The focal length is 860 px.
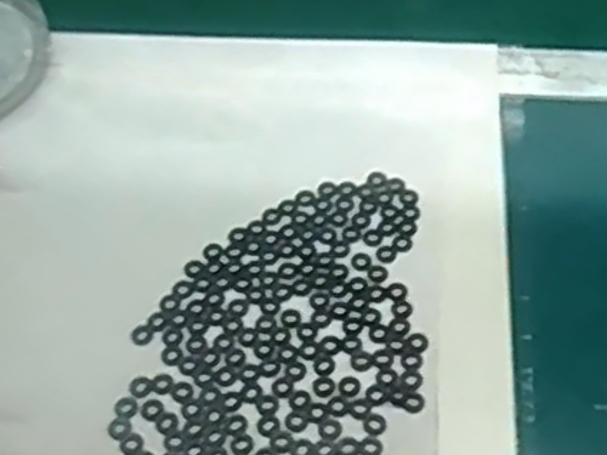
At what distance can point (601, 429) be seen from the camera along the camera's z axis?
0.378 m

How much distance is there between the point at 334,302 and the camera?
0.423 metres

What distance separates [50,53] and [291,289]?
22.3 centimetres

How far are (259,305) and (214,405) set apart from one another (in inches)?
2.21

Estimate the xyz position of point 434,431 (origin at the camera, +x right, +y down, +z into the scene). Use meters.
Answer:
(0.059, 0.092, 0.380)

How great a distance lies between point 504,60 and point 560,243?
0.134m

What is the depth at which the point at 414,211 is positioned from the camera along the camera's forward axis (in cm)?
45.6

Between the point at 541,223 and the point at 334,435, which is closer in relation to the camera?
the point at 334,435

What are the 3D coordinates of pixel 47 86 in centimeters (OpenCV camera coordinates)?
(-14.8, -8.2, 51.7)

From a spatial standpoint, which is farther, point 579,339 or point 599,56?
point 599,56

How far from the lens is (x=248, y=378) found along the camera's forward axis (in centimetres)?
40.3

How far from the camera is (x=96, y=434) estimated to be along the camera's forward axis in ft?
1.278

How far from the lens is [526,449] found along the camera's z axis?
37.3cm

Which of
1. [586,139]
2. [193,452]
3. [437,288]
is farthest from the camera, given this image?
[586,139]

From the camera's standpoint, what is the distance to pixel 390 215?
1.490 feet

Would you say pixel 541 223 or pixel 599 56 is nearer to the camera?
pixel 541 223

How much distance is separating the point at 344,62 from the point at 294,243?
133mm

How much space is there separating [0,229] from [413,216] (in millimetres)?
219

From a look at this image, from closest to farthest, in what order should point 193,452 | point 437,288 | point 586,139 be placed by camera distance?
point 193,452 < point 437,288 < point 586,139

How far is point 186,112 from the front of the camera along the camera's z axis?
51.0 centimetres

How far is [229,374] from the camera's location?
15.94 inches

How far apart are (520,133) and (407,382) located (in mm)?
167

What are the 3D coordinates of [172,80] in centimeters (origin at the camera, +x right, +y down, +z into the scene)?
(-7.6, -8.6, 51.6)
